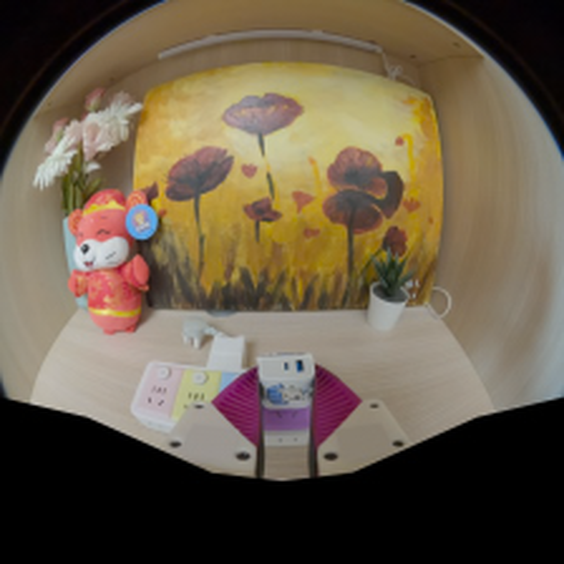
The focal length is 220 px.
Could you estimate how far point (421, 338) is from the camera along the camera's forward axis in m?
0.28

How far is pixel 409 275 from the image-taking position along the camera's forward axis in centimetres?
31.8

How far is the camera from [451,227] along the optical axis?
0.27 metres

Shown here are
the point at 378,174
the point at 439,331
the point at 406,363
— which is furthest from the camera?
the point at 439,331

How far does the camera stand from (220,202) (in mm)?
279

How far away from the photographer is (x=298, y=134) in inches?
9.71

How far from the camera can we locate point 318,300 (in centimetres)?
33.1

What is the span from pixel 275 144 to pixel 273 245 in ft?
0.46

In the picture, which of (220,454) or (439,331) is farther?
(439,331)

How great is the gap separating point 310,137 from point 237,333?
0.29m

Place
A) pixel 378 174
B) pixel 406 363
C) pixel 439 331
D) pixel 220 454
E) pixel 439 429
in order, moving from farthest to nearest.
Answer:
pixel 439 331, pixel 378 174, pixel 406 363, pixel 439 429, pixel 220 454

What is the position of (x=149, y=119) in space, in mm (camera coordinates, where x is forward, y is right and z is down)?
(223, -211, -258)

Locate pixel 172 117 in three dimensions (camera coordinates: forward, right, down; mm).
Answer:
(227, -166, -248)

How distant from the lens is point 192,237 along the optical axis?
295 mm

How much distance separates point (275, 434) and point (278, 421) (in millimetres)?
12

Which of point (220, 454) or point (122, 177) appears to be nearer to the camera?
point (220, 454)

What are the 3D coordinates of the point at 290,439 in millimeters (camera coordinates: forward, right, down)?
(155, 7, 138)

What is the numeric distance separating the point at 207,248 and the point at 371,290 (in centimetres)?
23.9

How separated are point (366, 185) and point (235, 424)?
1.003 ft

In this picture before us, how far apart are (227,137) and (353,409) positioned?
0.32m

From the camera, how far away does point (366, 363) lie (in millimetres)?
252

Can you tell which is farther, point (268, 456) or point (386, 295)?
point (386, 295)

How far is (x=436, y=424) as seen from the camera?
6.20 inches
